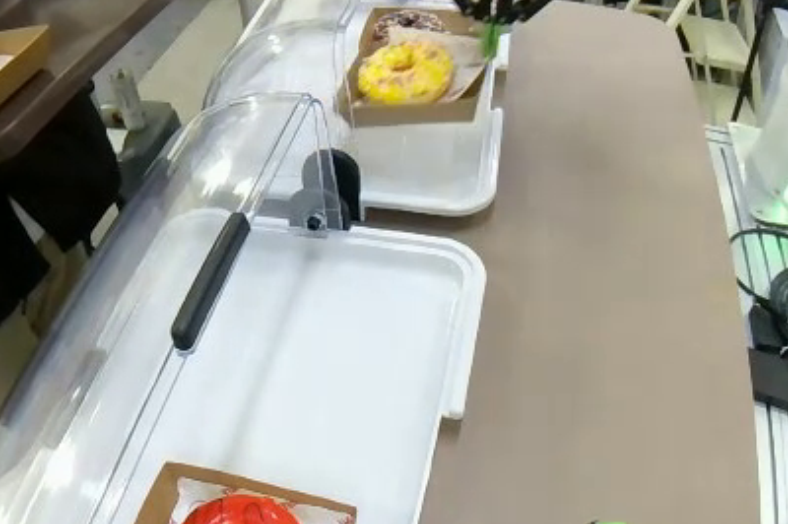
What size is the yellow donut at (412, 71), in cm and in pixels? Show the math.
Physical size ≈ 9.0 cm
Edge pixels: (359, 72), (452, 72)
Size in the image = 452 − 359 = 93 px
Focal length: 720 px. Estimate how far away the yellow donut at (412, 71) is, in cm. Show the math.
Depth = focal length × physical size ÷ size in the image = 720 × 9.0 ÷ 93 = 69.7 cm
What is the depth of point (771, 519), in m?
0.601
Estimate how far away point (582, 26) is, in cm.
90.5
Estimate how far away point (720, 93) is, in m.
2.016
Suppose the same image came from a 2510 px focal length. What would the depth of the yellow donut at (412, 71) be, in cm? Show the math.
Depth = focal length × physical size ÷ size in the image = 2510 × 9.0 ÷ 93 = 242.9 cm
